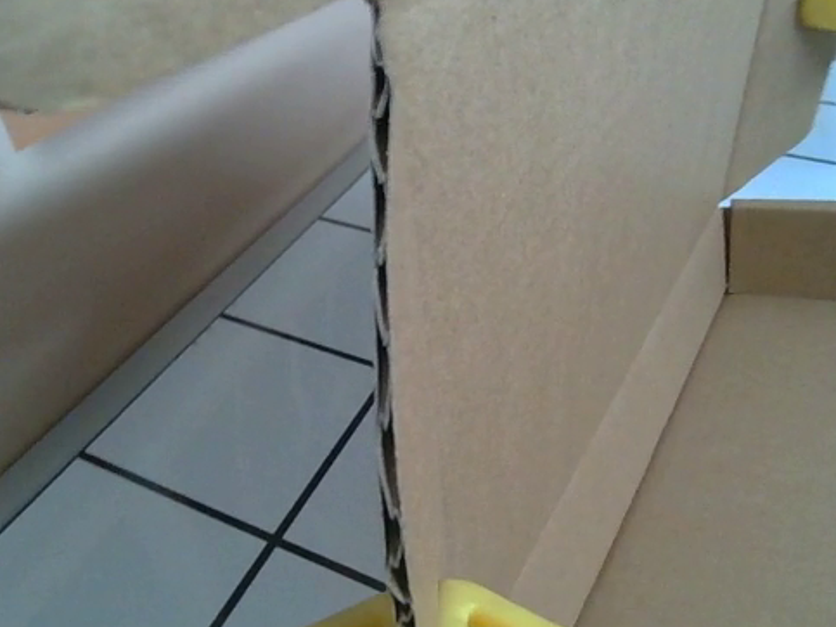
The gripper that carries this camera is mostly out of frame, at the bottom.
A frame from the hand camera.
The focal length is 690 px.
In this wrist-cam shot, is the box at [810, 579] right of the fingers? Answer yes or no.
Yes.
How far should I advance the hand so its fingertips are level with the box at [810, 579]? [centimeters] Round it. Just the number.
10
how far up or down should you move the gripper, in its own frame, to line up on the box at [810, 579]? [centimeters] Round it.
down 9
